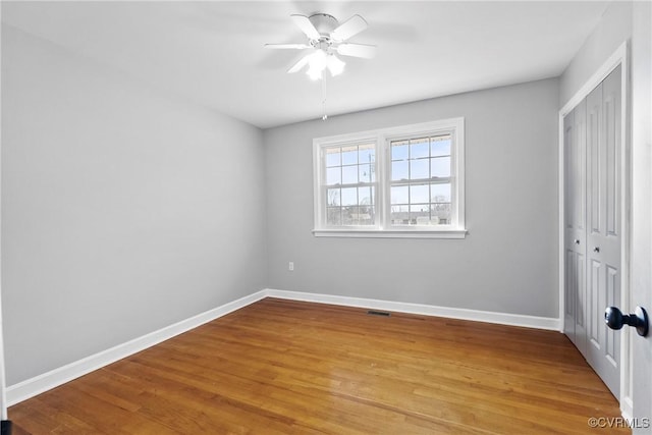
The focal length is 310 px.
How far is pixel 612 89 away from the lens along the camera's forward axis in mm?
2018

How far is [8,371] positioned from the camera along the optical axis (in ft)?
6.88

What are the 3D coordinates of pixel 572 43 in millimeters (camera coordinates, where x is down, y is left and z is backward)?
(-1385, -1956, -2473)

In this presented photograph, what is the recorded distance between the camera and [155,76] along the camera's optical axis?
2.90 m

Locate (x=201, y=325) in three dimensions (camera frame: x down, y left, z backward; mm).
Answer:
(1226, 1417, -3531)

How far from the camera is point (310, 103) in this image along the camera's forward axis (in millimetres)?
3691

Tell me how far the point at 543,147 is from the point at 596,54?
104 centimetres

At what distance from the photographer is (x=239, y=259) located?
419 centimetres

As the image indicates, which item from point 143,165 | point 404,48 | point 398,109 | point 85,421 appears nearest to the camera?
point 85,421

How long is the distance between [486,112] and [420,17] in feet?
5.43

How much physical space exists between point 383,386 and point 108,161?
290cm

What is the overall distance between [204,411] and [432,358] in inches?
70.8

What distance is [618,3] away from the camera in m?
1.94

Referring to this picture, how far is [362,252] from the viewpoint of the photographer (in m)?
4.06

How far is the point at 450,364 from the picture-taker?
2.52 m

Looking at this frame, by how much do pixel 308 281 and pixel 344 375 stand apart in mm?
2071

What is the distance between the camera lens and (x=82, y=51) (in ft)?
8.11

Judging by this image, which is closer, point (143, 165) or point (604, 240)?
point (604, 240)

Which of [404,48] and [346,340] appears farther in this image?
[346,340]

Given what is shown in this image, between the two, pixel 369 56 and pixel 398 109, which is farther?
pixel 398 109

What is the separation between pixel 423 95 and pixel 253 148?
239 centimetres

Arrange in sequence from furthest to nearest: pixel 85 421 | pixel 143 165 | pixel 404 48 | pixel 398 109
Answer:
1. pixel 398 109
2. pixel 143 165
3. pixel 404 48
4. pixel 85 421

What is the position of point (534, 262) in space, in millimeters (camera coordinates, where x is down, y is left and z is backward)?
(464, -2159, -3223)
